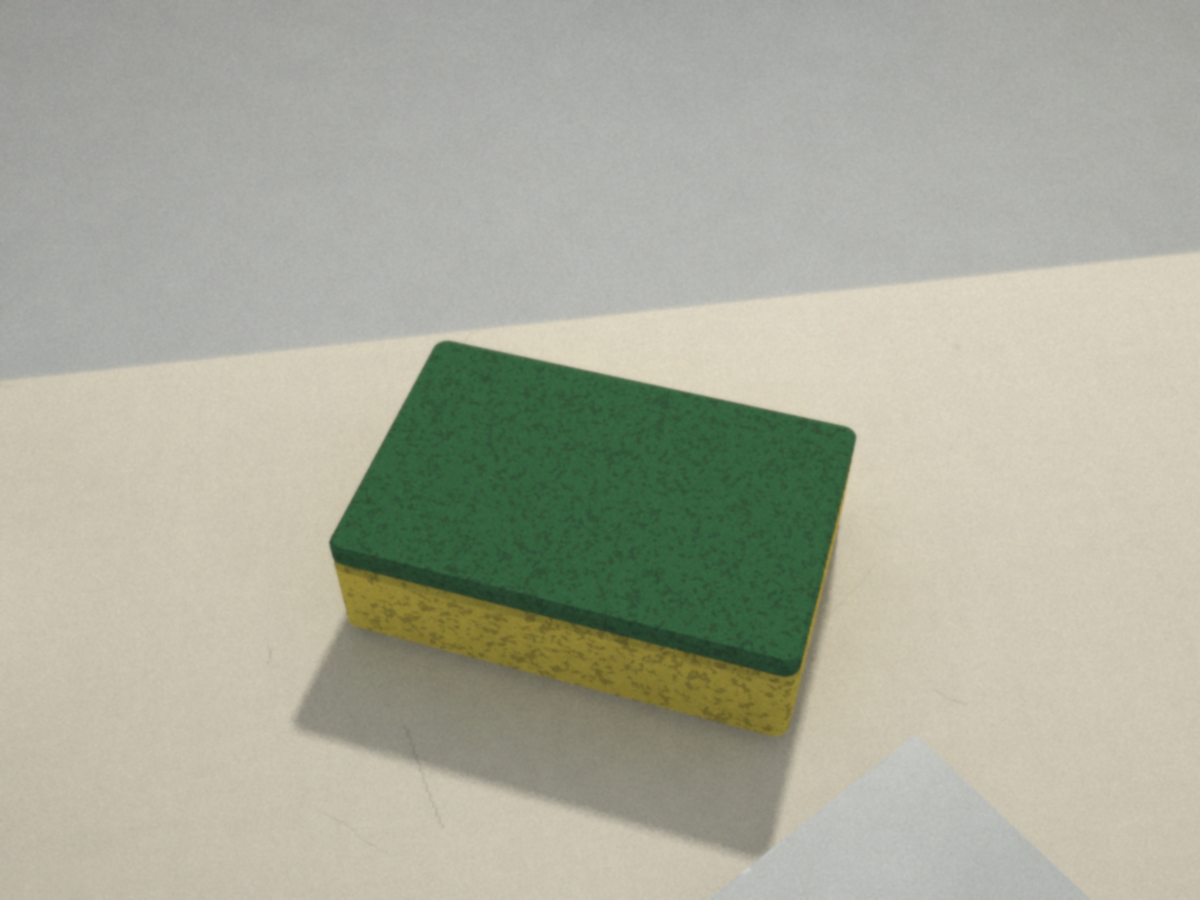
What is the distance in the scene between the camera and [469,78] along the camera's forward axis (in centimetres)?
161.9

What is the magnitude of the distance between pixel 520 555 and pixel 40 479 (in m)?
0.139

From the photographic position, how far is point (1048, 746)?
30.3cm

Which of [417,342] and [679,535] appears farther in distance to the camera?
[417,342]

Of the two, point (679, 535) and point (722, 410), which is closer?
point (679, 535)

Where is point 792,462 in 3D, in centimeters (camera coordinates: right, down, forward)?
(4.4, 0.3, 31.6)

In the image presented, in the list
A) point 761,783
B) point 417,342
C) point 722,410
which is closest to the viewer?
point 761,783

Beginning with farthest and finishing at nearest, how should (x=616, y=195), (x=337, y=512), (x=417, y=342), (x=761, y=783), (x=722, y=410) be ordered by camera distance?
(x=616, y=195)
(x=417, y=342)
(x=337, y=512)
(x=722, y=410)
(x=761, y=783)

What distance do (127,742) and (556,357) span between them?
0.491ft

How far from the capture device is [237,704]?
31.2 cm

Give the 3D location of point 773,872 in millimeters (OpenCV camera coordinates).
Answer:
(34, 83, 273)

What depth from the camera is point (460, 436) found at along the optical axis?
0.321 meters

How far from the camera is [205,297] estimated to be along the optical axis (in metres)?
1.378

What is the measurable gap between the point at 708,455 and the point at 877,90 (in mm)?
1378

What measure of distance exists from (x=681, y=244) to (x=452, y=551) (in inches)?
45.48

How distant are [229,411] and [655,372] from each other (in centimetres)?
11.5

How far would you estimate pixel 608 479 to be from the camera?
0.313m

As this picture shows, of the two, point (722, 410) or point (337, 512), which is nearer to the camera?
point (722, 410)

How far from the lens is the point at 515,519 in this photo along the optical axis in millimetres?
305

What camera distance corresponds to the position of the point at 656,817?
0.962 ft

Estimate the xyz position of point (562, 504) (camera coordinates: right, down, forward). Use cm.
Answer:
(-0.8, 1.2, 30.8)

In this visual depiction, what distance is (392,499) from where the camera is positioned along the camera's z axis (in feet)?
1.015

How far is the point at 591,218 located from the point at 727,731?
118.7 centimetres
